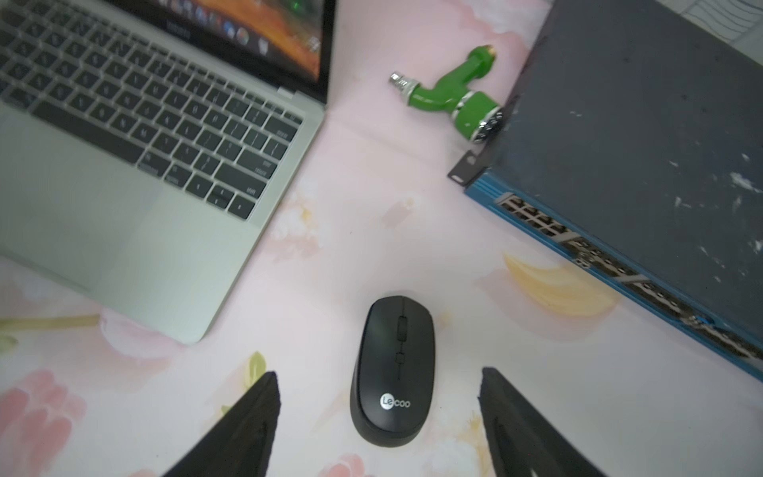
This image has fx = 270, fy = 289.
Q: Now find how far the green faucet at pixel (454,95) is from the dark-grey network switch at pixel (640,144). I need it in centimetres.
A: approximately 18.2cm
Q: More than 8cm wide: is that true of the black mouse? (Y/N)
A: N
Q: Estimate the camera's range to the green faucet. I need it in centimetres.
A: approximately 25.7cm
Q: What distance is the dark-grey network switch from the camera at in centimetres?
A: approximately 25.3cm
